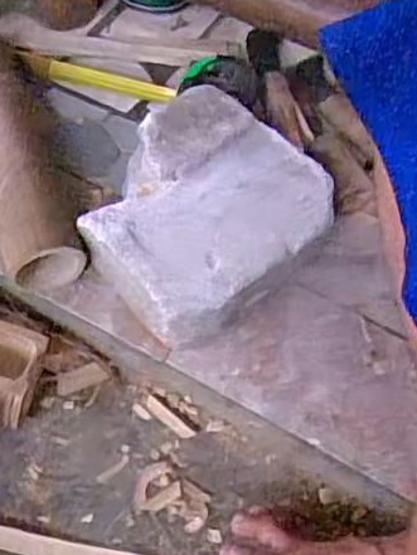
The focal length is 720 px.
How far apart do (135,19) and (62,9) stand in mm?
88

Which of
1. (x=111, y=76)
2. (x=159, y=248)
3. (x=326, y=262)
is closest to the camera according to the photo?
(x=159, y=248)

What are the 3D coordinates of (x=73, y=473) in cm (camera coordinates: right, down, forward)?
(-11.1, 16.1, 59.3)

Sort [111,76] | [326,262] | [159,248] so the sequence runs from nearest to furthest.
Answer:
[159,248]
[326,262]
[111,76]

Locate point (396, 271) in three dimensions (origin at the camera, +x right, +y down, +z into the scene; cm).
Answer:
(17.5, -0.6, 68.5)

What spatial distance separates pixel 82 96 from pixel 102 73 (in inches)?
1.30

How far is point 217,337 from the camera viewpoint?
2.037 ft

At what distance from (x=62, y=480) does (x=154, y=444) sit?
0.081m

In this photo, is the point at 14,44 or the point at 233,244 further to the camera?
the point at 14,44

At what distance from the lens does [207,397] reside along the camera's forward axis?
614 mm

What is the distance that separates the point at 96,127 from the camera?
0.739m

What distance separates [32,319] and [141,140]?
19.5 cm

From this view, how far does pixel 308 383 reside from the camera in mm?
618

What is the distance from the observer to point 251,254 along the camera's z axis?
59.4cm

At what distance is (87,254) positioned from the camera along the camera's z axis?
2.028ft

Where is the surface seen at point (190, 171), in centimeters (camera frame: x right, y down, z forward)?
(-1.6, -9.4, 63.6)

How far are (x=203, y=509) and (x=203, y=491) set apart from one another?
0.045ft

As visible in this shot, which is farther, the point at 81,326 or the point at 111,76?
the point at 111,76

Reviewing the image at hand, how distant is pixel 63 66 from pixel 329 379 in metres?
0.421

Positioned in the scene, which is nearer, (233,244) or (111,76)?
(233,244)

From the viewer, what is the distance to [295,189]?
636 mm

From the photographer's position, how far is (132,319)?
626 mm

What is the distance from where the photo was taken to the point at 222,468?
607 mm
